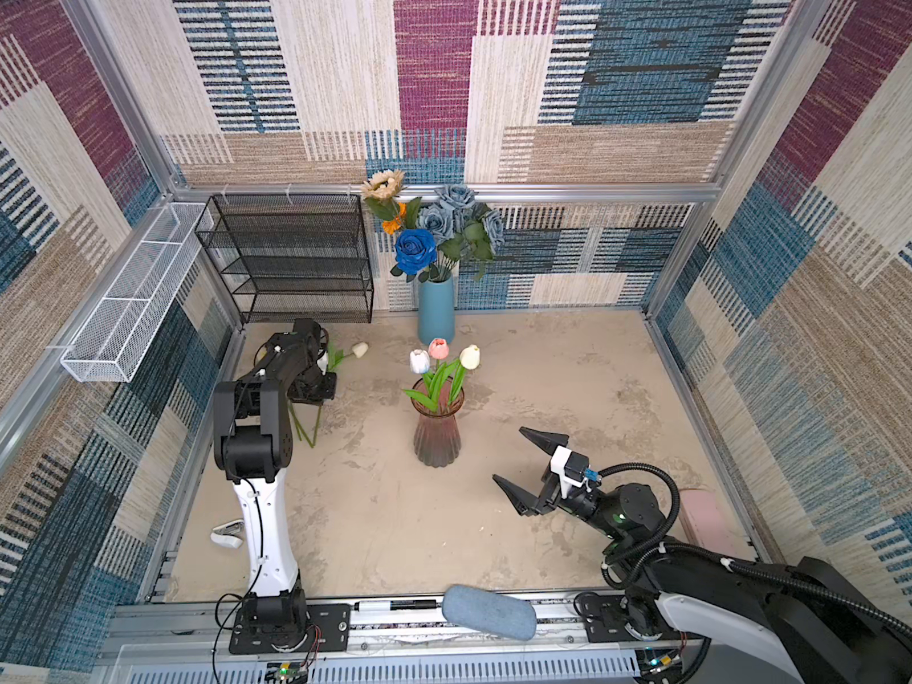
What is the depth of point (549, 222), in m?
1.078
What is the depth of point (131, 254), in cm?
79.5
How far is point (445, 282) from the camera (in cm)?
100.9
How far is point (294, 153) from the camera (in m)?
0.913
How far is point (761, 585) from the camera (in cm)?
48.0
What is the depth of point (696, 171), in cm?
97.3
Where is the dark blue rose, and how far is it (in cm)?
(416, 249), 71.7 cm
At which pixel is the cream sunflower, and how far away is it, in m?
(382, 186), 0.869 m
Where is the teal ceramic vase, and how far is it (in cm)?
(436, 307), 106.8 cm
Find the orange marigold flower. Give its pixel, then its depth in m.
(390, 227), 0.960 m
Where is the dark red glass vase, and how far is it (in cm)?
(437, 444), 87.0 cm
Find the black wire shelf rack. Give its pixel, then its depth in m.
(282, 259), 1.128 m
